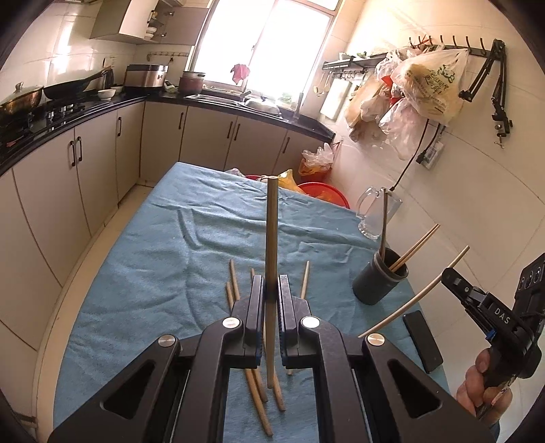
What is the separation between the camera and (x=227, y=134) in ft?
4.489

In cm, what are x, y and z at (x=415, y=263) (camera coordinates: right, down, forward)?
(50.5, 12.7, 59.9)

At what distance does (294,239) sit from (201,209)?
218 millimetres

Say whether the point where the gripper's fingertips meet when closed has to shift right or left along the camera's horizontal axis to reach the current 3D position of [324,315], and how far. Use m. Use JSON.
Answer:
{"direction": "right", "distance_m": 0.094}

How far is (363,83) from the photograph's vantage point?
103.4 cm

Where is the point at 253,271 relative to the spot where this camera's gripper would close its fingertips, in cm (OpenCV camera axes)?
(-2.9, 4.2, 22.5)

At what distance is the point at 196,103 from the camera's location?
1.203m

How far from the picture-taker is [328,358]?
0.181 ft

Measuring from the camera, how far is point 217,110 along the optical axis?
1.255 meters

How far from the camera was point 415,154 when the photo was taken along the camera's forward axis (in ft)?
2.100

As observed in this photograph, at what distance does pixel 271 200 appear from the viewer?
0.115 metres

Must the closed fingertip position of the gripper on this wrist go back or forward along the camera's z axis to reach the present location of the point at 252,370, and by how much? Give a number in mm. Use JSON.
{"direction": "forward", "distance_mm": 92}

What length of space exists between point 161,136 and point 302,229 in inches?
54.78

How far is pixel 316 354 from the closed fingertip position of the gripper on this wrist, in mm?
70

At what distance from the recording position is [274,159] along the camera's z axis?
1513 mm

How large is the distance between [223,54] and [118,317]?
7.048 feet

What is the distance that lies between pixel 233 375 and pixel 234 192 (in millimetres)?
432

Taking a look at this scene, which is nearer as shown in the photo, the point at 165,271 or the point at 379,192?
the point at 165,271

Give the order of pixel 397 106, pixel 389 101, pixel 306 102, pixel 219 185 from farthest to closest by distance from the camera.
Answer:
pixel 306 102 > pixel 389 101 > pixel 397 106 > pixel 219 185

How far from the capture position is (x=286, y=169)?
1566 millimetres

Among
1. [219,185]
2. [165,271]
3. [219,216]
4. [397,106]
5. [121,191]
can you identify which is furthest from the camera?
[121,191]

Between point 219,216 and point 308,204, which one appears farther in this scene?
point 308,204

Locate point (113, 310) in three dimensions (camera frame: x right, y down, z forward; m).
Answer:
(-0.214, 0.113, 0.208)

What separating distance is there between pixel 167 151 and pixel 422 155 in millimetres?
1609

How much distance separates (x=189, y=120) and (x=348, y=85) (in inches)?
46.95

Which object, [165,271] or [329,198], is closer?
[165,271]

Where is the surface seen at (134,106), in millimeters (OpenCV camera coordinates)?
(-909, -803, 1003)
